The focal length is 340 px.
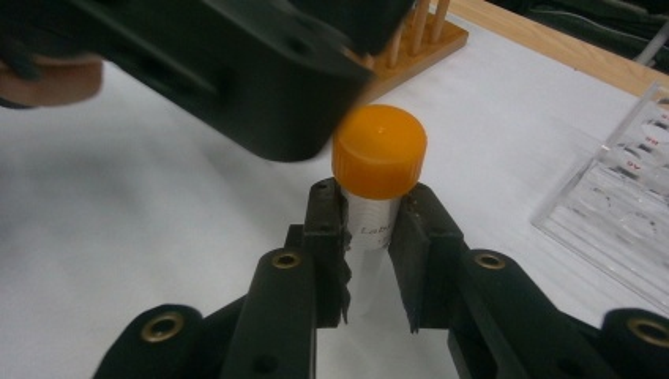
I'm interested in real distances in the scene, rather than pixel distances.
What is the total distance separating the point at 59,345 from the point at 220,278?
0.285ft

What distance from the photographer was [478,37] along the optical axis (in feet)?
1.187

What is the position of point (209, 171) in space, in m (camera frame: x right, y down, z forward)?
(-0.092, -0.013, 0.253)

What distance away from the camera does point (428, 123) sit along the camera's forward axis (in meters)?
0.283

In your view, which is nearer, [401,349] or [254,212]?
[401,349]

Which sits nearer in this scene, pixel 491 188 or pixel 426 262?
pixel 426 262

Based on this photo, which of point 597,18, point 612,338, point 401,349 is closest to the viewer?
point 612,338

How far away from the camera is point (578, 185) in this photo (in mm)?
187

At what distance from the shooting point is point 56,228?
22.4 cm

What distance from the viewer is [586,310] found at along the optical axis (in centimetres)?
19.2

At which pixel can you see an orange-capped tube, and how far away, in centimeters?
(377, 169), 5.9 centimeters

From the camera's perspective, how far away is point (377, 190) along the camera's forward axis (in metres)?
0.064

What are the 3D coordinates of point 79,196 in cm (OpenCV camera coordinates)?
(-17.9, 0.5, 23.9)

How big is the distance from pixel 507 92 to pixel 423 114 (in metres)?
0.085

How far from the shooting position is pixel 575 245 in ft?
0.702

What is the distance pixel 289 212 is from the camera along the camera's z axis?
0.232 m

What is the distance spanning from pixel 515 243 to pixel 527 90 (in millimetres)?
165

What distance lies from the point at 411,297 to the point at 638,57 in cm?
175.9
